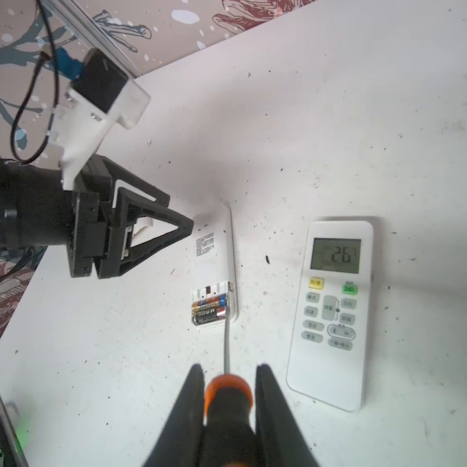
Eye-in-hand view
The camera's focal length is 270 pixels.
<question>Would a negative result for the width of the white remote control minus the width of the display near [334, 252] indicate a calculation mistake? Answer in JSON.</question>
<answer>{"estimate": "yes"}</answer>
<question>Suppose the left side of the image were blacked out. Would the white remote control be hidden? Answer in JSON.</question>
<answer>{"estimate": "no"}</answer>
<question>Placing ten identical items end to end, which would make the longer row: ten of the display or the white remote control? Answer in JSON.</question>
<answer>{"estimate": "the white remote control"}</answer>
